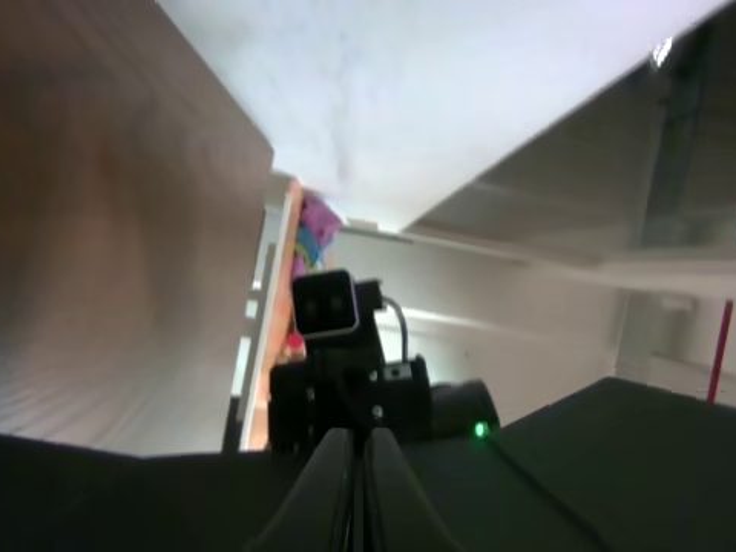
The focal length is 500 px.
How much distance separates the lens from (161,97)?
406 mm

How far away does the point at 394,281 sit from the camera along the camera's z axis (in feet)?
9.88

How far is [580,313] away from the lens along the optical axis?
3.15 metres

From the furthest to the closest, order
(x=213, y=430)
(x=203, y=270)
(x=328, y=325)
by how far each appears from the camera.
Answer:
(x=213, y=430) → (x=203, y=270) → (x=328, y=325)

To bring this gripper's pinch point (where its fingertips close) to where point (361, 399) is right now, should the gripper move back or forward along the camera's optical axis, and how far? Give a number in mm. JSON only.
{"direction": "forward", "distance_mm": 199}

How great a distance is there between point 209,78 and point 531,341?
2.97 metres

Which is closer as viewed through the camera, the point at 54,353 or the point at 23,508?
the point at 23,508

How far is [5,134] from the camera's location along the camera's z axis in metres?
0.24

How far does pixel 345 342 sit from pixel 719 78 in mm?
2940

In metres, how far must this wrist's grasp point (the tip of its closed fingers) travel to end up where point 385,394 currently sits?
0.21

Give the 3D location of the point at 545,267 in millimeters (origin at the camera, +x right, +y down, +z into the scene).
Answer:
(975, -46, 2767)

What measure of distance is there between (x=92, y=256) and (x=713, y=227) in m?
2.81

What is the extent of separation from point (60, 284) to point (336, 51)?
0.29 meters

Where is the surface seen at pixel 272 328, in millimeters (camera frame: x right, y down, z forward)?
(-239, 132, 1238)

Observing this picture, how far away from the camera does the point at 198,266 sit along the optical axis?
593mm

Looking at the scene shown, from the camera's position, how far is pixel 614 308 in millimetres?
3162

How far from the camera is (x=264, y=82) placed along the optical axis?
554 mm

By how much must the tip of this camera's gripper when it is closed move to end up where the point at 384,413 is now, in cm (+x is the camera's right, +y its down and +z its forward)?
(1.3, 4.8, 20.3)

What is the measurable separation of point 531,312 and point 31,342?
3085 millimetres

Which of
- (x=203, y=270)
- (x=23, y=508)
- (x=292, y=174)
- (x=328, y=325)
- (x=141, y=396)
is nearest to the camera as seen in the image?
(x=23, y=508)

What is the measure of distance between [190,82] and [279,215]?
75.2cm

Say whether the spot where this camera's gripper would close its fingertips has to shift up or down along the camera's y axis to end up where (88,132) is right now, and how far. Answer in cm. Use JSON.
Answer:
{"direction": "up", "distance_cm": 12.4}

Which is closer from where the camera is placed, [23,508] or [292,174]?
[23,508]

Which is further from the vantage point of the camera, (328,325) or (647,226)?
(647,226)

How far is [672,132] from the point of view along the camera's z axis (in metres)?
2.66

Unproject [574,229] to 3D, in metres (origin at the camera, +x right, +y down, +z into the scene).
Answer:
(1.102, -0.250, 2.685)

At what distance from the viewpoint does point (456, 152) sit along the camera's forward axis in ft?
2.34
